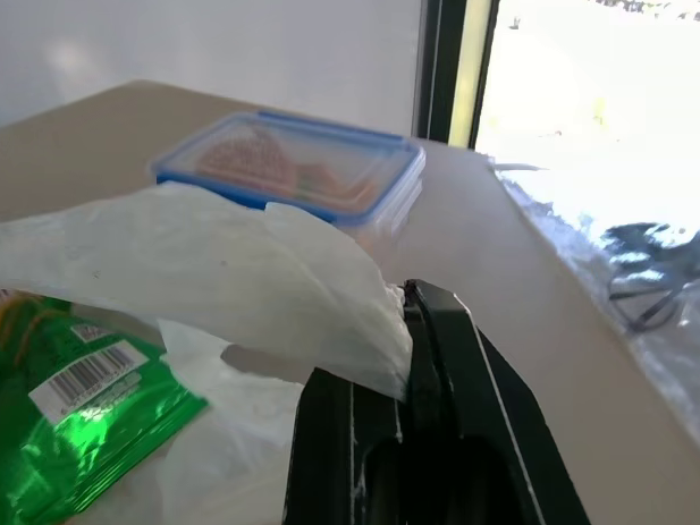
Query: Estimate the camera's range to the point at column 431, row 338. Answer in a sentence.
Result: Seen from the camera, the point at column 431, row 338 lies at a depth of 6.7 centimeters.
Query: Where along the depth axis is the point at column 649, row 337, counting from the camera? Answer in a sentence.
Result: Along the camera's viewing axis, the point at column 649, row 337 is 30.1 centimeters out.
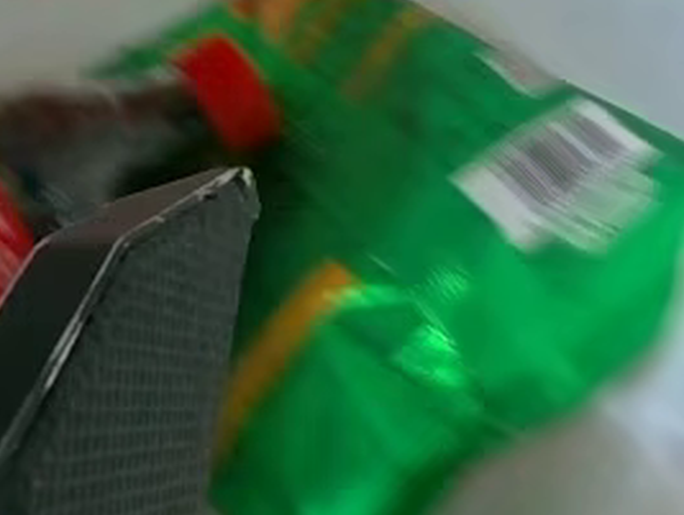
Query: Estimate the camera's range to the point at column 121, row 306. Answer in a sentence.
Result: Seen from the camera, the point at column 121, row 306 lies at a depth of 7.7 centimeters.
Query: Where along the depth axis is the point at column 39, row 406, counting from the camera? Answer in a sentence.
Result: Along the camera's viewing axis, the point at column 39, row 406 is 6.8 centimeters out.
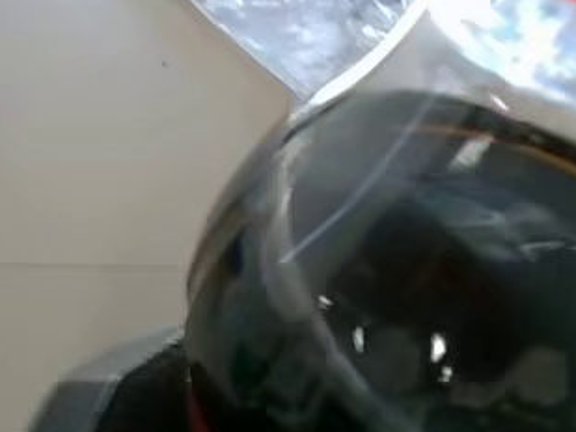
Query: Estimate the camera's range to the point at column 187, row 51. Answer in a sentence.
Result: Seen from the camera, the point at column 187, row 51 lies at a depth of 29.3 centimeters.
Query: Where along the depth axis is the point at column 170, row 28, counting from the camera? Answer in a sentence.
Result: Along the camera's viewing axis, the point at column 170, row 28 is 30.6 centimeters out.
